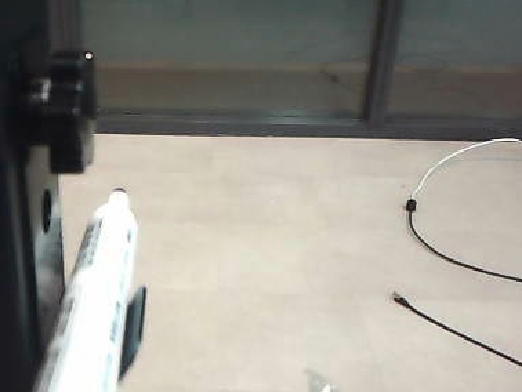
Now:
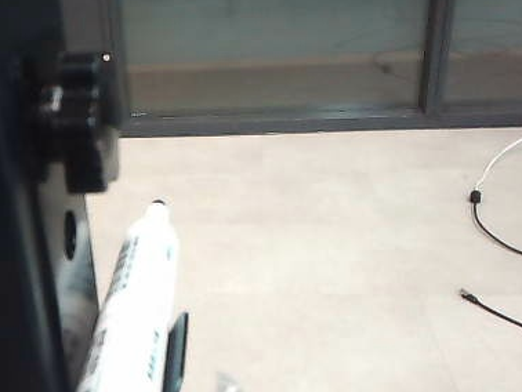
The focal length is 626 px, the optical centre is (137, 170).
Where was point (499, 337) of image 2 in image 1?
[427, 339]
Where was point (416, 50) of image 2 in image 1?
[363, 61]
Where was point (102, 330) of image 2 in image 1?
[70, 298]
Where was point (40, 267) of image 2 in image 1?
[23, 237]
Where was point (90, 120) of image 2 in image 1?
[75, 110]
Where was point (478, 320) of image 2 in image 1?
[408, 323]
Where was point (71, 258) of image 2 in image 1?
[46, 233]
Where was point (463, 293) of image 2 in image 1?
[395, 296]
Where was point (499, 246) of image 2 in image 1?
[430, 253]
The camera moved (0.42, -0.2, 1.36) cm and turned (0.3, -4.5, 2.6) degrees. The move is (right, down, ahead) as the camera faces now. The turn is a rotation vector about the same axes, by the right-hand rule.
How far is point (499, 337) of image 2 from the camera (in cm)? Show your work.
In image 1: (427, 339)
Lens distortion: small
Without the rotation = (427, 339) rotated by (-0.3, 4.5, -2.6) degrees = (497, 335)
Disparity in x = 497 − 499 = -2 px, too small to triangulate
Estimated depth ≈ 126.5 cm
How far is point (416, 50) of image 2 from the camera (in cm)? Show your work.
In image 1: (363, 61)
Lens distortion: small
Without the rotation = (363, 61) rotated by (-0.3, 4.5, -2.6) degrees = (415, 49)
Disparity in x = 415 − 416 = -1 px, too small to triangulate
Estimated depth ≈ 201.8 cm
